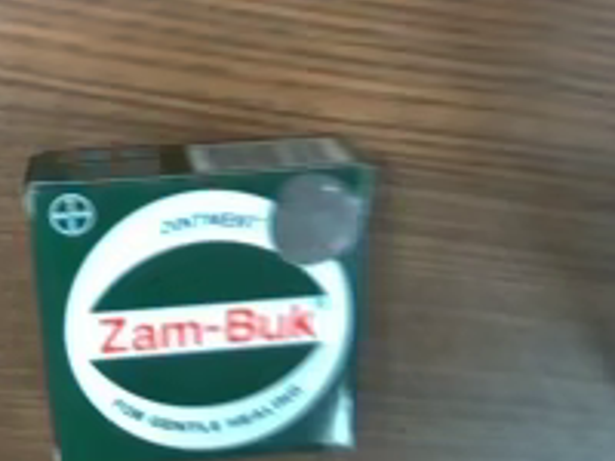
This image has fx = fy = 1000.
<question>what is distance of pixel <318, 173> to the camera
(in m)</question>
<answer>Maybe 0.192m.</answer>
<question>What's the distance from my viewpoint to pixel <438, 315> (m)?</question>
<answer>Estimated at 0.234m.</answer>
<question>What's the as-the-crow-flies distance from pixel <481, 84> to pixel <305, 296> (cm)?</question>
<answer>It's about 6.0cm.</answer>
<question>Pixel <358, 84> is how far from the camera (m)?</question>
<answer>0.213m or so.</answer>
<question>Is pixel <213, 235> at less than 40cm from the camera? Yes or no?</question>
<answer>yes</answer>
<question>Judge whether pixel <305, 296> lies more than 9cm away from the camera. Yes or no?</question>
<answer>yes</answer>
